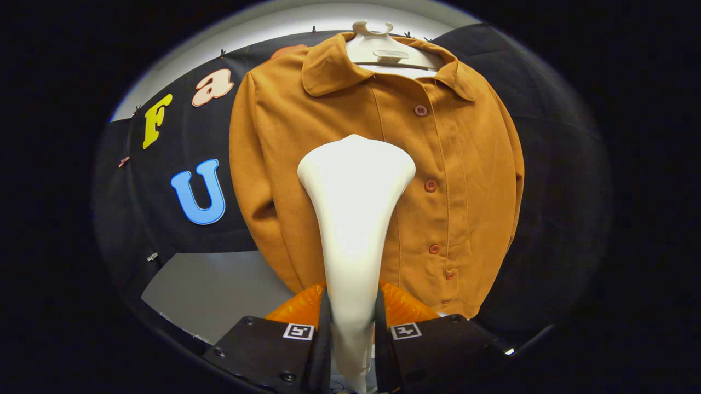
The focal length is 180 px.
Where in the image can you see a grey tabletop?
(214, 295)

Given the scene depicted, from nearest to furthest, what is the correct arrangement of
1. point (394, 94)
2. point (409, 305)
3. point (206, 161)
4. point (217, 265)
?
1. point (409, 305)
2. point (394, 94)
3. point (217, 265)
4. point (206, 161)

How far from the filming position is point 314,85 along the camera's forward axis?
5.79 inches

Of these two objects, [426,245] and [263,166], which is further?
[426,245]

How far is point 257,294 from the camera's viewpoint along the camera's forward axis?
0.24 m

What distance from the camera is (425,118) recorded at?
169 mm

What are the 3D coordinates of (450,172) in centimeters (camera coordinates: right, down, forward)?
(11.6, -4.4, 19.5)

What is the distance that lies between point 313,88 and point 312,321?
0.23 meters

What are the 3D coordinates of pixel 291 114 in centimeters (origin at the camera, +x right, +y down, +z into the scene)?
(-6.8, -11.0, 15.9)

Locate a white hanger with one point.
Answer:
[383, 52]

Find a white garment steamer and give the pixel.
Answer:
(353,208)

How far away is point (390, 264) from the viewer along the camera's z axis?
8.68 inches

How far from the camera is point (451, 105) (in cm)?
17.0

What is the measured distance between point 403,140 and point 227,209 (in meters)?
0.78

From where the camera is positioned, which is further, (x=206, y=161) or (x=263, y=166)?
(x=206, y=161)

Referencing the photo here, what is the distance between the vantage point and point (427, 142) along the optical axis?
179 mm

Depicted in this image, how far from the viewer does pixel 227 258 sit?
1.106 feet

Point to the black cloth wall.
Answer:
(547, 163)

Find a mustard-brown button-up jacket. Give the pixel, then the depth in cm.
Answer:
(465,180), 20.0 cm

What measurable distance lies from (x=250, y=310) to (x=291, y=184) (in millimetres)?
242

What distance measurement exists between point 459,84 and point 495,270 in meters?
0.36

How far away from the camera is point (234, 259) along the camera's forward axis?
33.4 centimetres
